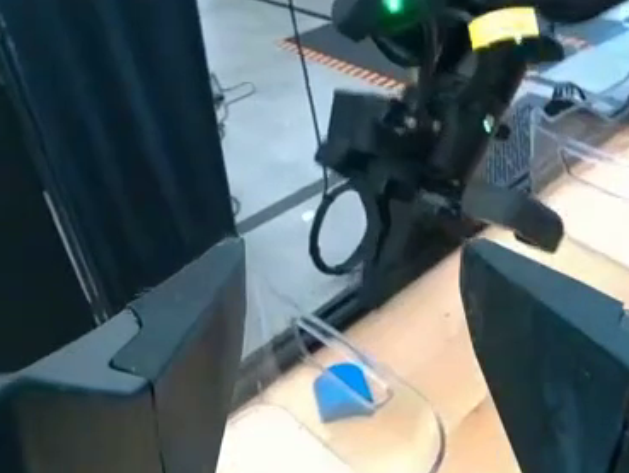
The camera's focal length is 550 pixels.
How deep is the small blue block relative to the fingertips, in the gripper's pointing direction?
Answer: 226 mm
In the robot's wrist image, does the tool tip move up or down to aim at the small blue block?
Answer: Down
